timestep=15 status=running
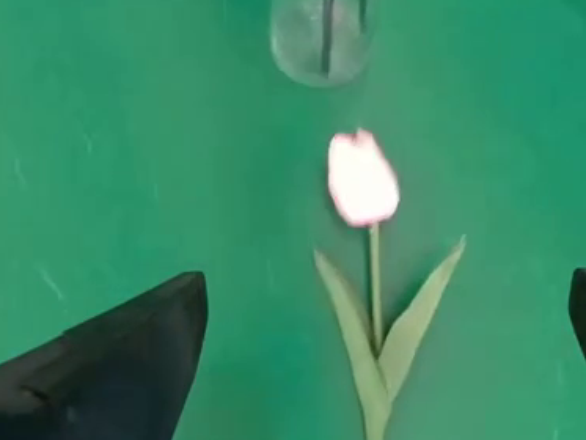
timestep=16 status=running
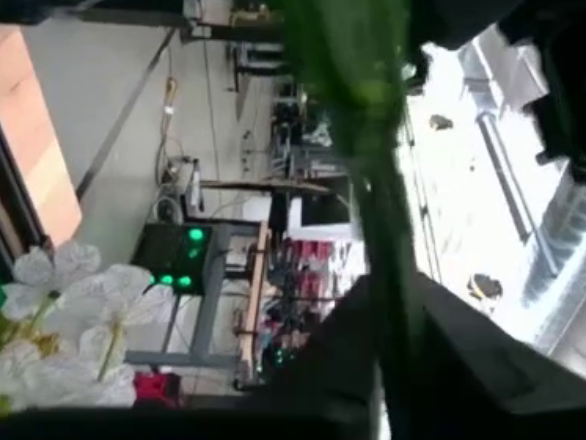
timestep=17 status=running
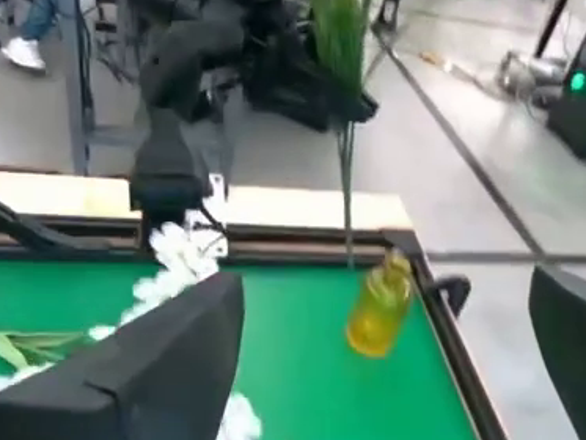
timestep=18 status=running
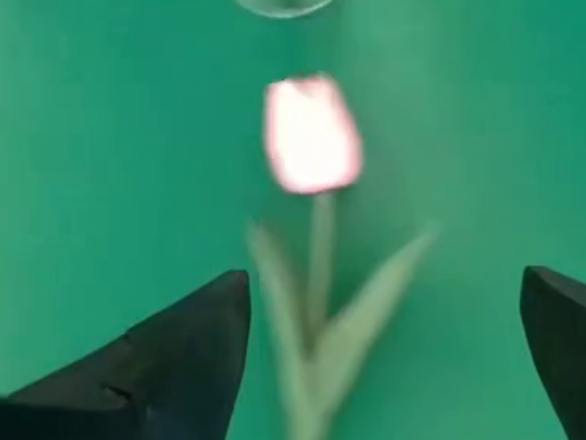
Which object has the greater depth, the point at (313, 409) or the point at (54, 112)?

point at (54, 112)

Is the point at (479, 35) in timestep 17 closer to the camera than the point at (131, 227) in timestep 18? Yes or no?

No

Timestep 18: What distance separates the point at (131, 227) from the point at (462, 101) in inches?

6.0

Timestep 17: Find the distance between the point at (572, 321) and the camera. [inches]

3.4

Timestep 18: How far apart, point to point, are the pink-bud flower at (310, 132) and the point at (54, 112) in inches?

4.7

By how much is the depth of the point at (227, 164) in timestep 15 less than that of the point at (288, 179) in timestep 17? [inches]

85.9

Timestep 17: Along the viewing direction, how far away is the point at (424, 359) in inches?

25.4

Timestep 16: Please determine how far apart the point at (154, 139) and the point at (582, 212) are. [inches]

117.8

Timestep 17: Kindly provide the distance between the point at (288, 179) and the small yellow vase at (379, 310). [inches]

74.6

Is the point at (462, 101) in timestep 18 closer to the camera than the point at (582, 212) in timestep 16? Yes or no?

Yes

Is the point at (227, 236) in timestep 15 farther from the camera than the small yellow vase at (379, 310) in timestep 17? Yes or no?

No

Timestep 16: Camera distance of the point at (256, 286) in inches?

143.8

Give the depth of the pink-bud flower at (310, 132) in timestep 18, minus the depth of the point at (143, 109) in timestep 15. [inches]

-3.3

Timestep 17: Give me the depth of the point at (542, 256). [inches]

88.6

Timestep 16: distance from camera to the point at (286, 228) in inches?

170.2

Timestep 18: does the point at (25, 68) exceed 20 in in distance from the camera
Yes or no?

No

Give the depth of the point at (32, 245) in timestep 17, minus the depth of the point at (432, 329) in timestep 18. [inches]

18.3

